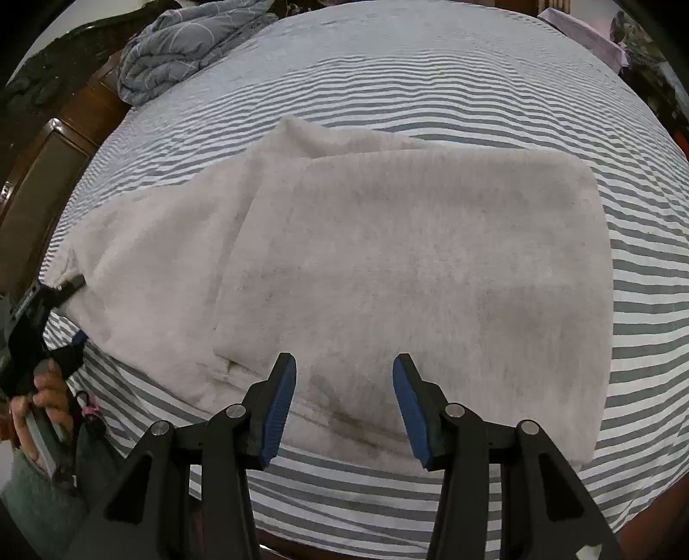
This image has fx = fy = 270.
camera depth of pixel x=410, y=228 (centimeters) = 16
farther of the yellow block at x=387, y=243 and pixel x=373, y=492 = not in view
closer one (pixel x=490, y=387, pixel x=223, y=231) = pixel x=490, y=387
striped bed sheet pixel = x=431, y=78
